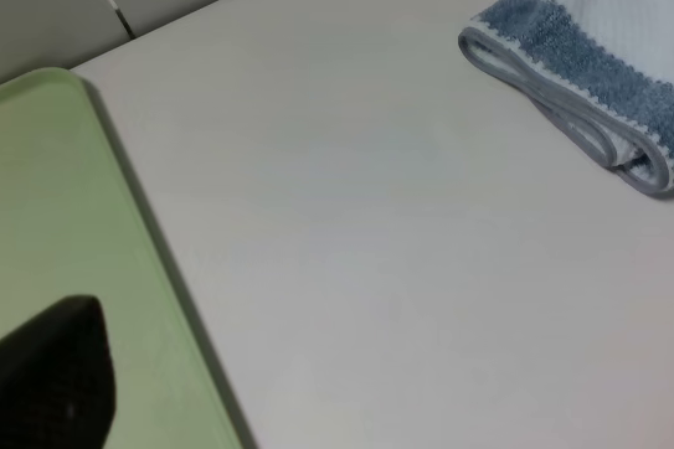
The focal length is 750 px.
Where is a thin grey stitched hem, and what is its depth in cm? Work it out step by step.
Pixel: (560, 104)
Endpoints: (460, 44), (669, 181)
Apparent size = sqrt((669 - 460)^2 + (181 - 44)^2) = 250 px
True size ≈ 17.0 cm
Distance from the camera = focal length * true size / apparent size = 750 * 17.0 / 250 = 51.0 cm
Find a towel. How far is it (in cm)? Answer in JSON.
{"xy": [646, 46], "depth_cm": 48.4}
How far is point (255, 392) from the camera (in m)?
0.434
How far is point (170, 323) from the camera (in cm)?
11.3
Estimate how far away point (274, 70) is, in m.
0.566
